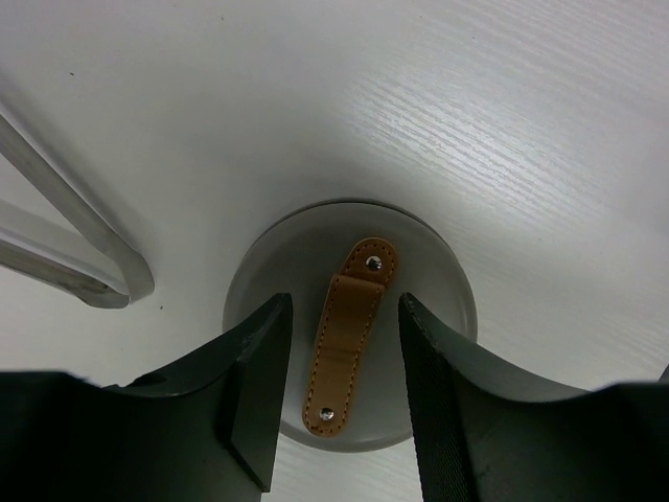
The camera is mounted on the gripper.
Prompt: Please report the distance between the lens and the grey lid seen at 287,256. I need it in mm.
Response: 157 millimetres

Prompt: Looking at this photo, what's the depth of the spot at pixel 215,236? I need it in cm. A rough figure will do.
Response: 18 centimetres

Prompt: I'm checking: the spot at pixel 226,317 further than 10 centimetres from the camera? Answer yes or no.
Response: yes

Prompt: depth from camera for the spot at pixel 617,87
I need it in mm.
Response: 170 millimetres

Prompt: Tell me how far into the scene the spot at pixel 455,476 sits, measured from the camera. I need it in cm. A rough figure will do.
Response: 7 centimetres

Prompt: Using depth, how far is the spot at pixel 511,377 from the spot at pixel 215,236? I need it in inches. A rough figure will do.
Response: 5 inches

